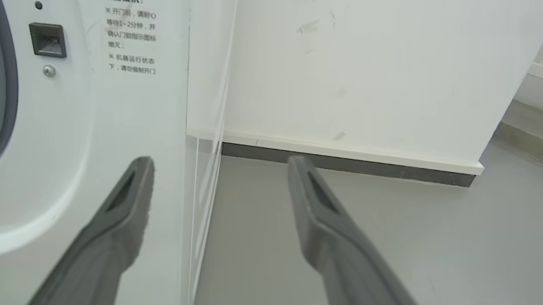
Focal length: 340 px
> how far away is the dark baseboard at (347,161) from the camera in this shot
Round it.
97cm
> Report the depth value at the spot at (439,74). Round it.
84cm
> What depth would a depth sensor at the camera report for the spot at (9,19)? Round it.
20cm
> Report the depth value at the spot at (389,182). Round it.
98cm
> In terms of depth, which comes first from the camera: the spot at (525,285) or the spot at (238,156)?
the spot at (525,285)
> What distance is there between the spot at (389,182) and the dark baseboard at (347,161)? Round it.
13cm
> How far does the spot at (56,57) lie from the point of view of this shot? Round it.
22cm
